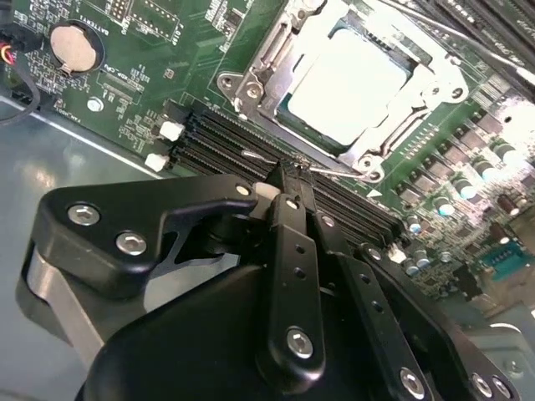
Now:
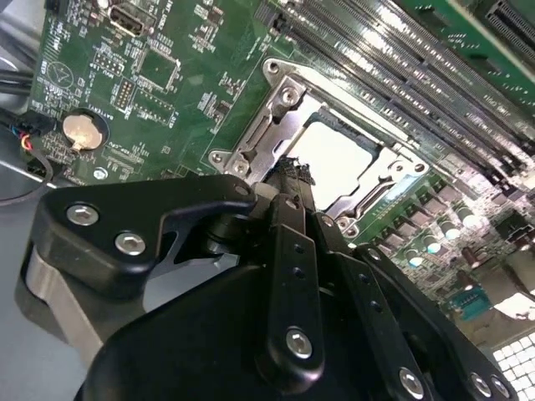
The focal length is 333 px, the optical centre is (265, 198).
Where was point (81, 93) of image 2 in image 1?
[71, 0]
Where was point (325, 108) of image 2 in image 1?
[353, 13]
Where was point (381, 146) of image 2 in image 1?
[416, 63]
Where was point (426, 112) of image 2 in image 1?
[470, 19]
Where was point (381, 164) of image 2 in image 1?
[415, 86]
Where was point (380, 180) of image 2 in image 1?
[412, 110]
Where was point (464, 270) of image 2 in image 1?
[498, 222]
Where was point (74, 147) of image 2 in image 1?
[65, 67]
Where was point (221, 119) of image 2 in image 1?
[233, 33]
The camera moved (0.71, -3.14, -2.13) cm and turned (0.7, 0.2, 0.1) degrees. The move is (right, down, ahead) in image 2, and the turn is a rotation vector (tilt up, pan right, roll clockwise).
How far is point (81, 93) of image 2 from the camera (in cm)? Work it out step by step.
Match in image 1: (71, 0)
Lens distortion: small
With the camera's turn undone = (71, 0) rotated by (-0.7, -0.2, -0.1) degrees = (70, 5)
Shift in y = 5 - 93 = -88 px
Pixels from centre = 5 - 198 = -193 px
Depth = (focal length × move down - pixels from centre × move ahead) / shift = (333 × (-3.14) - (-193) × (-2.13)) / (-88) = (-1045.62 - 411.09) / (-88) = -1456.71 / (-88) = 16.6 cm
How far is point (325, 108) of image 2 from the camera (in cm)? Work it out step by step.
Match in image 1: (353, 13)
Lens distortion: small
With the camera's turn undone = (353, 13) rotated by (-0.7, -0.2, -0.1) degrees = (351, 18)
Shift in y = 18 - 108 = -90 px
Pixels from centre = 18 - 198 = -180 px
Depth = (focal length × move down - pixels from centre × move ahead) / shift = (333 × (-3.14) - (-180) × (-2.13)) / (-90) = (-1045.62 - 383.4) / (-90) = -1429.02 / (-90) = 15.9 cm
